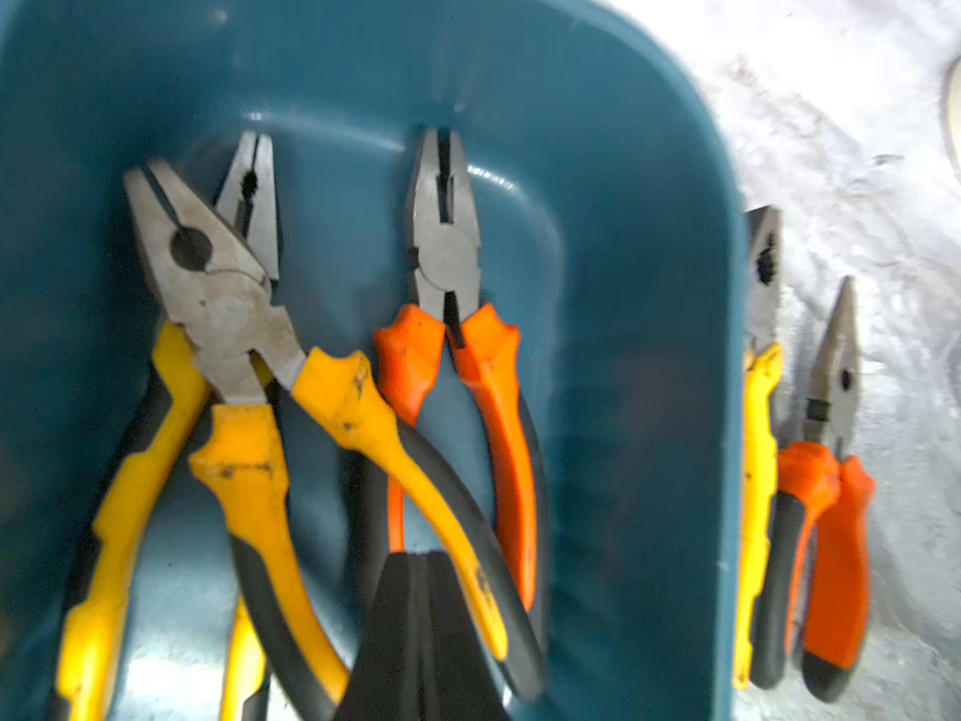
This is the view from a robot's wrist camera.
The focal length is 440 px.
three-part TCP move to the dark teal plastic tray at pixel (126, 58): left by 6.5 cm, then up by 9.4 cm, then forward by 5.1 cm
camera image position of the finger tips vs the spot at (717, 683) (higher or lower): higher
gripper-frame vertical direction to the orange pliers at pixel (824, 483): down
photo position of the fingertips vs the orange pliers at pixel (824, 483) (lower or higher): lower
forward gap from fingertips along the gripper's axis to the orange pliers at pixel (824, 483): 6.8 cm
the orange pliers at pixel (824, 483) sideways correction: right by 15.9 cm
